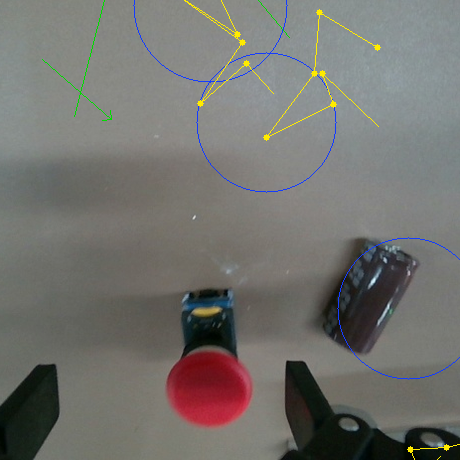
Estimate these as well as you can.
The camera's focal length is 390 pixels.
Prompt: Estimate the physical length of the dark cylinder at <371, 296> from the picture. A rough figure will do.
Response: 0.06 m

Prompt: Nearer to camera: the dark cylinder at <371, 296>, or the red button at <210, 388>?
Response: The red button

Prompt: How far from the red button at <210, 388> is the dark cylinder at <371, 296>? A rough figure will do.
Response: 0.10 m

